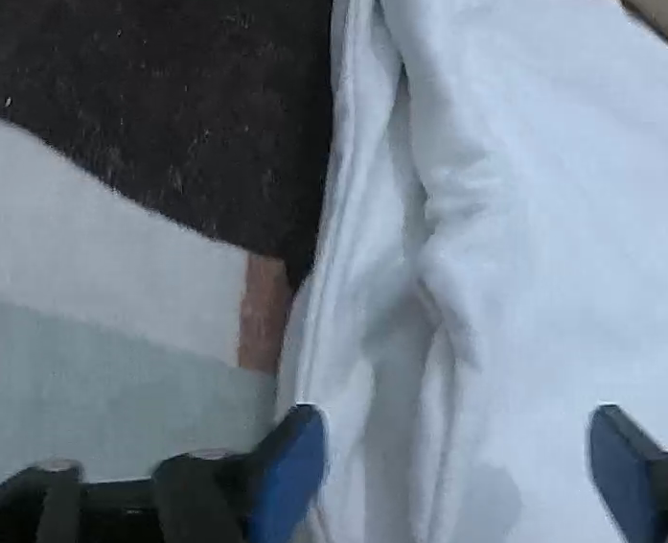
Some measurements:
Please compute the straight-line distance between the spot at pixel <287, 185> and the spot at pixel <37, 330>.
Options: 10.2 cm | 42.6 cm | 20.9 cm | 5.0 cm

10.2 cm

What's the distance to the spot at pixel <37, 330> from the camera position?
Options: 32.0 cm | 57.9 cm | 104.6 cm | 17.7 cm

17.7 cm

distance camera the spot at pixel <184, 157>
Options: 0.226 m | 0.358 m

0.226 m

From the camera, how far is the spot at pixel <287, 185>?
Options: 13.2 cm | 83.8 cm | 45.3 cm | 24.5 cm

24.5 cm

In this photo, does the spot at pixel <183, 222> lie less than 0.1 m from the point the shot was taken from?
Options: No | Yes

No

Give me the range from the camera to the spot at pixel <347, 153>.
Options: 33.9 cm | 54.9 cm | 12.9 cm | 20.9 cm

20.9 cm

